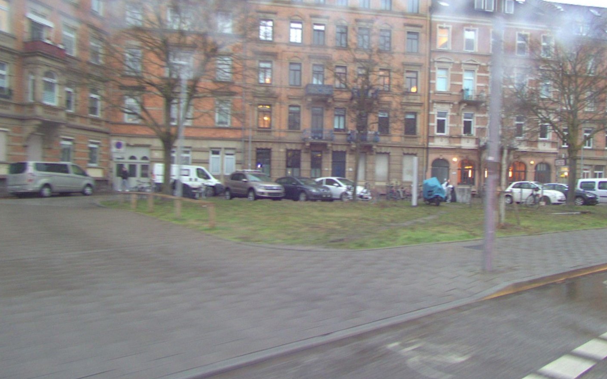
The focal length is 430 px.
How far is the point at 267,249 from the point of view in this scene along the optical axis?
8094mm

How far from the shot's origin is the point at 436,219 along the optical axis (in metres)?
15.3

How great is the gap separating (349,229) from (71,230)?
695 cm

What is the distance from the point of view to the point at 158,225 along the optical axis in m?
11.2

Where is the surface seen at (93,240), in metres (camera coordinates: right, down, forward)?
(-4.21, 0.98, 8.62)

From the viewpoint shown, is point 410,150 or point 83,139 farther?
point 410,150

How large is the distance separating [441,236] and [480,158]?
3028 centimetres

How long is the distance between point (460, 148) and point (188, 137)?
23452 millimetres

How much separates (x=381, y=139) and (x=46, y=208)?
26.7 metres

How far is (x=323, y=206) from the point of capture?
19.3 m

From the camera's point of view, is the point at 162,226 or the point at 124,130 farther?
the point at 124,130

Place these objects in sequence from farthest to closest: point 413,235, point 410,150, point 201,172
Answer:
point 410,150 → point 201,172 → point 413,235

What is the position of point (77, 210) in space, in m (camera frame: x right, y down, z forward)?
(-8.04, 0.72, 15.26)

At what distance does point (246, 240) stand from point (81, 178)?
21050 mm

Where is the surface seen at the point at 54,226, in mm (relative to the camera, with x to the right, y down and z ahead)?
(-6152, 888, 10637)

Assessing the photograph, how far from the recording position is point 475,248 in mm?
9217

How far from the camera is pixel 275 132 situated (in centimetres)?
3531

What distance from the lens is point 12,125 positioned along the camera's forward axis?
25979 mm

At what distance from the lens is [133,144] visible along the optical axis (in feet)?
110

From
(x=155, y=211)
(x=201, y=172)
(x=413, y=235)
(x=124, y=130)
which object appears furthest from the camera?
(x=124, y=130)

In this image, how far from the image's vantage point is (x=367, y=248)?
8.63 m

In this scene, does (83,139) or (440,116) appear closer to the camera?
(83,139)

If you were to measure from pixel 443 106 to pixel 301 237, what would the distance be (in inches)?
1227
